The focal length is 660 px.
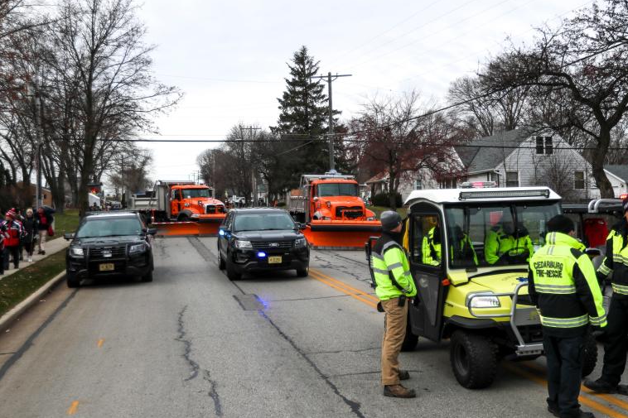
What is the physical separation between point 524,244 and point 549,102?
2405 cm

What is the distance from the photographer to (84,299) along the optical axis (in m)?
13.8

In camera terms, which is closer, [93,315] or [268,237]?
[93,315]

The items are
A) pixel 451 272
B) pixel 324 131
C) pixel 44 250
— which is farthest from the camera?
pixel 324 131

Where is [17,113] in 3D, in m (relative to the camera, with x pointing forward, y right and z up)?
(20.21, -8.85, 2.86)

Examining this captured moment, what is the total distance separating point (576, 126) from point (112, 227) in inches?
837

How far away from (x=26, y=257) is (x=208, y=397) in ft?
57.8

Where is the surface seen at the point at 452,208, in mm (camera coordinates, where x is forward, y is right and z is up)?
(6923, 1462, 9)

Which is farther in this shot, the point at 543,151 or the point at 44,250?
the point at 543,151

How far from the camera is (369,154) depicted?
46238 mm

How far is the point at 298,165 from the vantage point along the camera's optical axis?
69752mm

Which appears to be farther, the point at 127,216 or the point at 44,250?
the point at 44,250

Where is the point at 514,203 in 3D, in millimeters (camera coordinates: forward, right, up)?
(6973, 2140, 62)

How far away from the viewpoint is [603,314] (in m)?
5.33

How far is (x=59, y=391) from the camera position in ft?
22.6

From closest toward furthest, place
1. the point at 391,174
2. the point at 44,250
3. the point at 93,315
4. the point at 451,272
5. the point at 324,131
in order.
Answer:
the point at 451,272, the point at 93,315, the point at 44,250, the point at 391,174, the point at 324,131

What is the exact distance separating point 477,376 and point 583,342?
119 cm

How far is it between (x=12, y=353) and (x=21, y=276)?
8.26 meters

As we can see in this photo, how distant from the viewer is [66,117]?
40.0m

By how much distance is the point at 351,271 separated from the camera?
17.7 metres

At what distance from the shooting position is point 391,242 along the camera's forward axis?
6278 mm

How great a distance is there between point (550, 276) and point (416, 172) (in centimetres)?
4330

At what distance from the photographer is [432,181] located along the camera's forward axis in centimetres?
5455
